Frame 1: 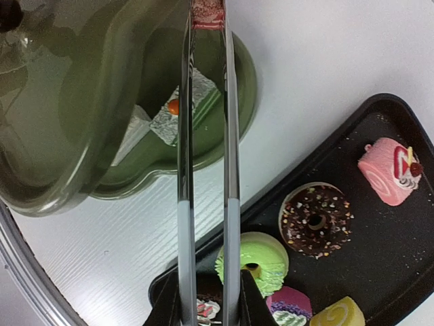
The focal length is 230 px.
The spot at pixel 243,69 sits 20.4 cm from the camera.
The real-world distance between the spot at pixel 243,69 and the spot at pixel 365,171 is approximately 14.9 cm.
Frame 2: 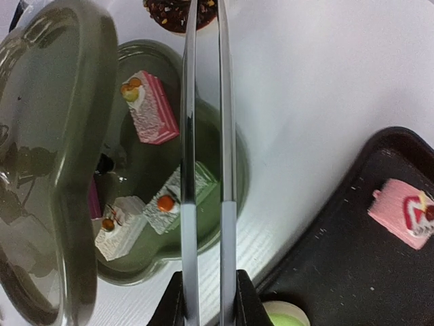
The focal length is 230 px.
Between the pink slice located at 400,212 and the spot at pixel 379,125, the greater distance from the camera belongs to the spot at pixel 379,125.
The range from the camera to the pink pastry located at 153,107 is 19.4 cm.
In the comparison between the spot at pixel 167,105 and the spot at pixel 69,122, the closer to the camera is the spot at pixel 69,122.
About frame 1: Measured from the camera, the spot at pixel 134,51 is 8.6 cm away.
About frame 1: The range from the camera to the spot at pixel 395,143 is 15.4 cm.
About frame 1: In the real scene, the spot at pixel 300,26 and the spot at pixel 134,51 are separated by 19.2 cm, point to point.
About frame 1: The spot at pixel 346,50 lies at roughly 19.2 cm from the camera.
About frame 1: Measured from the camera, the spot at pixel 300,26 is 20.0 cm away.
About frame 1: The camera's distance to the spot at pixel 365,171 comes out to 18.4 cm.
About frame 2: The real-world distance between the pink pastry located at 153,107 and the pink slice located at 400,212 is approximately 21.3 cm.
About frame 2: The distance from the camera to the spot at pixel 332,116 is 18.3 cm.
